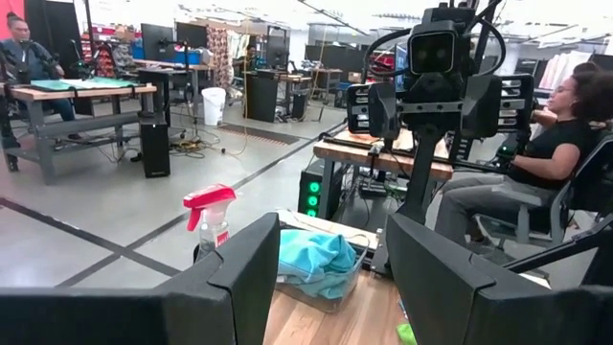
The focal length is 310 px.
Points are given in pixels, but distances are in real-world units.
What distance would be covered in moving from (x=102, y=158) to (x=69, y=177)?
61.6cm

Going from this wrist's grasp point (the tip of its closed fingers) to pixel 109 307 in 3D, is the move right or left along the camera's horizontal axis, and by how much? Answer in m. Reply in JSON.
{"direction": "left", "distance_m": 0.032}

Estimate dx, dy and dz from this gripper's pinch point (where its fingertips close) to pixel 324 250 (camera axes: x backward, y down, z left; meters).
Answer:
(-0.530, 0.137, -0.022)

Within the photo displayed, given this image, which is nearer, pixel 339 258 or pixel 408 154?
pixel 339 258

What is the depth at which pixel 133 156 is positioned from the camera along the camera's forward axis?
3808 mm

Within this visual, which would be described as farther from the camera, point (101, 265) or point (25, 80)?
point (25, 80)

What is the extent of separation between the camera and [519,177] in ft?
5.776

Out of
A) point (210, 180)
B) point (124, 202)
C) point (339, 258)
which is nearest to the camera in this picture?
point (339, 258)

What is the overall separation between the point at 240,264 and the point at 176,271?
85.44 inches

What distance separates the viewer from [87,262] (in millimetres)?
1980

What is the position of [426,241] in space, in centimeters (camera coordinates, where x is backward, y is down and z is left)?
(-8.1, 1.8, -3.1)

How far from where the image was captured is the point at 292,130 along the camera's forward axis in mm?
6053

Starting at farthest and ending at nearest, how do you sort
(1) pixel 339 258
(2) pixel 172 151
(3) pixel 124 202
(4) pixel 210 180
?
(2) pixel 172 151, (4) pixel 210 180, (3) pixel 124 202, (1) pixel 339 258

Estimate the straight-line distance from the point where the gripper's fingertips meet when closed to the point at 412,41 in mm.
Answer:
296

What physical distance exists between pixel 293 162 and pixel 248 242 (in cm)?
432.4

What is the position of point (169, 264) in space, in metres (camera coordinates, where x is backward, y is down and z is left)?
(-2.033, 0.593, 0.919)

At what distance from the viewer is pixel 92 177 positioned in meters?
3.215

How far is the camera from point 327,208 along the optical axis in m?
2.292

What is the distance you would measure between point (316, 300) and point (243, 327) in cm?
62.5

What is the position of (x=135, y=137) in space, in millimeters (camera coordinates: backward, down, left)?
(-3865, -469, 2169)

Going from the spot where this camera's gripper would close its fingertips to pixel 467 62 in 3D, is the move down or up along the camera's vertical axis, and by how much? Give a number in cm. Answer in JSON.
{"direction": "up", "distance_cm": 14.4}

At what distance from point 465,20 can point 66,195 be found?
3.422 m

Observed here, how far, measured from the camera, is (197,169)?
148.57 inches

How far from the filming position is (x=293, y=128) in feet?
20.387

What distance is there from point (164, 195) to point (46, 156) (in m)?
1.160

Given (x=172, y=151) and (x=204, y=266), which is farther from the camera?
(x=172, y=151)

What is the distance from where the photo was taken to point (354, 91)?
364mm
